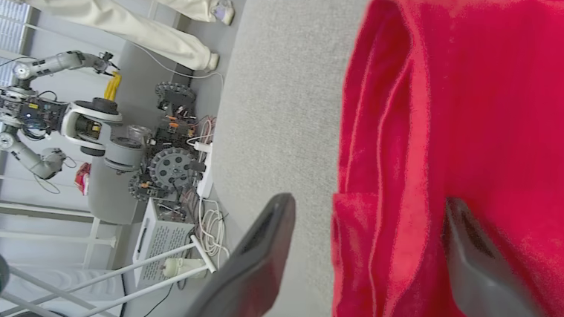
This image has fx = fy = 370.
What is the distance between the camera and the spot at (255, 77)?

Around 14.4 inches.

Camera-to-spot at (277, 47) range?

Estimated at 12.9 inches.

Need to know if the spot at (258, 18) is further from the camera than the spot at (317, 136). Reply YES or NO.

YES.

what depth is the spot at (223, 281) at

Close to 3.2 inches.

Depth of the spot at (340, 3) from the viewer?

It's about 9.4 inches away.

Compute the depth of the spot at (238, 280) in camera coordinates.

Looks like 3.2 inches.

Measure the straight-line distance from the spot at (258, 18) to the spot at (317, 136).

Close to 8.0 inches.

